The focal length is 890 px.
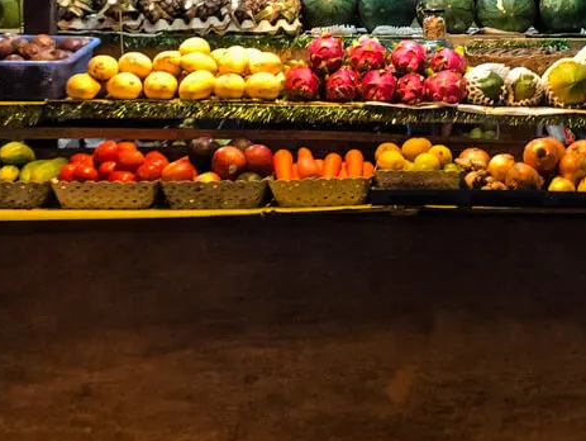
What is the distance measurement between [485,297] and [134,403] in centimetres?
139

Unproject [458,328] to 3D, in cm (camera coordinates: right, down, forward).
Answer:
(63, 41, 340)

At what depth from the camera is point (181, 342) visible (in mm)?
3511

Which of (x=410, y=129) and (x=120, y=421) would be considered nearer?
(x=120, y=421)

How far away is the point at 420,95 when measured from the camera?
135 inches

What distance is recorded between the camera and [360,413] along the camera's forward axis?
11.4ft

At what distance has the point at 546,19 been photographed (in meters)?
4.59

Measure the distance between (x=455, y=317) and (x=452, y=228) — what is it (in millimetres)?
341

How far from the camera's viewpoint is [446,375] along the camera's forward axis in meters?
3.43

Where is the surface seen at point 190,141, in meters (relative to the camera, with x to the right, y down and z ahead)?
(-0.42, -0.33, 3.75)

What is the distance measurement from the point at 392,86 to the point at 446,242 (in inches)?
25.9

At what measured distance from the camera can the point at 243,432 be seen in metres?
3.54

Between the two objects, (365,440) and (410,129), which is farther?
(410,129)

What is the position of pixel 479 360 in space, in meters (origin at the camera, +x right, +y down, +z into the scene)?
(0.71, 0.53, 3.41)

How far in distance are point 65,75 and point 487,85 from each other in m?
1.68

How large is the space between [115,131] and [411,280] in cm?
154

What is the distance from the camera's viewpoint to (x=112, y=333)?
352cm

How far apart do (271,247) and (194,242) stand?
11.4 inches

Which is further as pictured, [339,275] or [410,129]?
[410,129]

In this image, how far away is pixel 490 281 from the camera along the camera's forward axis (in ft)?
11.0

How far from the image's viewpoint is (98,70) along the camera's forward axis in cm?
364
